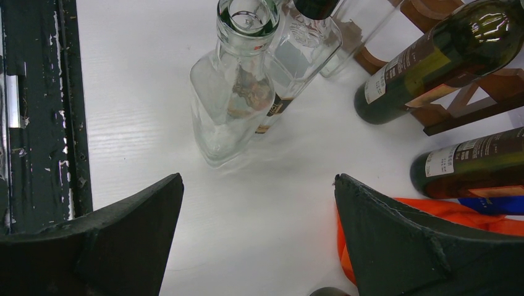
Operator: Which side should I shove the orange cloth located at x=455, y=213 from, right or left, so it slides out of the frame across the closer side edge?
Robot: left
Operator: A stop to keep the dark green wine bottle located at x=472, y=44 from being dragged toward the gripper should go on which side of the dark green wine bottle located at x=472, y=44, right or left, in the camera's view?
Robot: left
